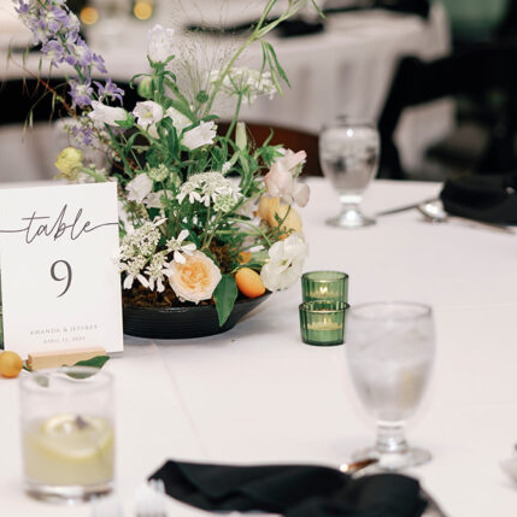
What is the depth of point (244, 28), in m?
3.83
